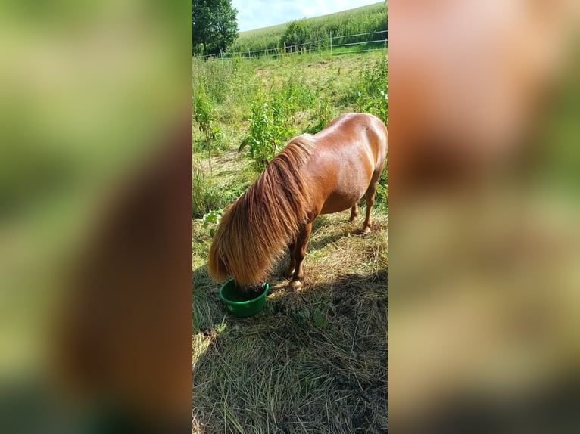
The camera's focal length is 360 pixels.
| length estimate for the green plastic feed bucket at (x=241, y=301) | 0.9 feet |
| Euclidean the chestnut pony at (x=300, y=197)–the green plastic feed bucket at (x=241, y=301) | 2.5 feet |
